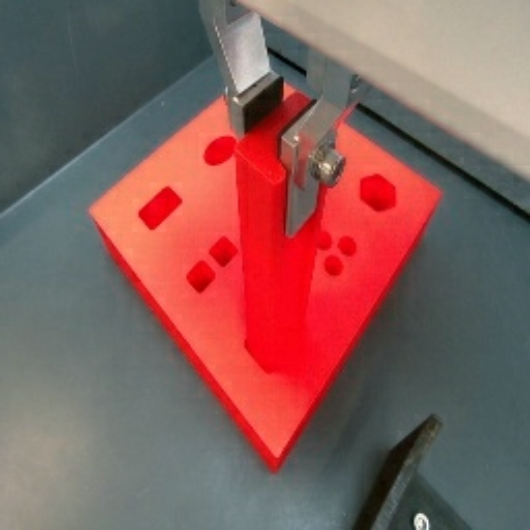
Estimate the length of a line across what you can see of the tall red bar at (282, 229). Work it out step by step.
Actual span ≈ 13.6 cm
Edge pixels: (275, 109), (291, 368)
Span in pixels = √((291 − 275)² + (368 − 109)²) = 259 px
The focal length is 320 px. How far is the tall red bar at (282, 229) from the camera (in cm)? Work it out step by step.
Depth = focal length × actual span ÷ span in pixels = 320 × 13.6 ÷ 259 = 16.8 cm
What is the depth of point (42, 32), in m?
0.332
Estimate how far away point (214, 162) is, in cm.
33.2
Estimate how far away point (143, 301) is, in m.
0.303
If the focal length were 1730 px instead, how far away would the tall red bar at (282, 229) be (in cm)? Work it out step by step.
Depth = focal length × actual span ÷ span in pixels = 1730 × 13.6 ÷ 259 = 90.8 cm
